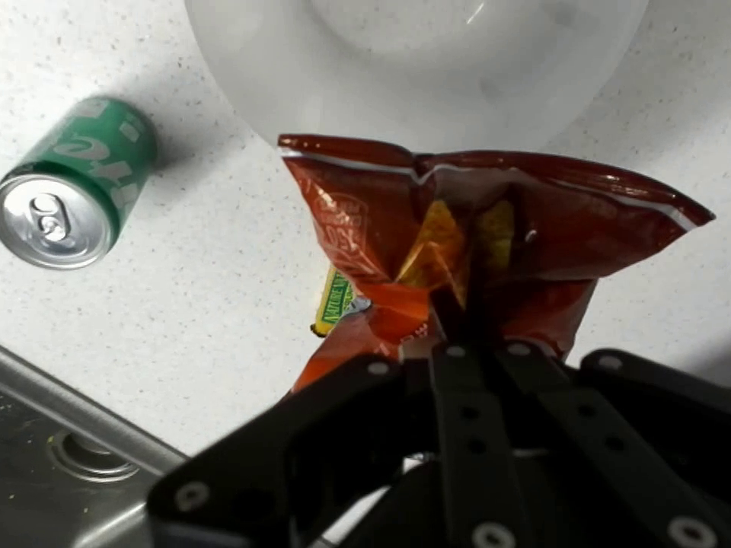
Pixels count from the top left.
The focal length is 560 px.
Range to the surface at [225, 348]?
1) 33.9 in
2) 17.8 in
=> 2
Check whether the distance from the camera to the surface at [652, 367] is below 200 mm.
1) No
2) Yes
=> 2
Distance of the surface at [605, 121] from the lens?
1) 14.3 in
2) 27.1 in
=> 1
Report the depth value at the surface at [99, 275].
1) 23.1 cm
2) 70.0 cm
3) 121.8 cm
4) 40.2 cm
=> 4
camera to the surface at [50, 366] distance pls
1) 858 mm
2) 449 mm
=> 2
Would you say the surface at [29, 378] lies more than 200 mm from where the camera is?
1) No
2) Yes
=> 2
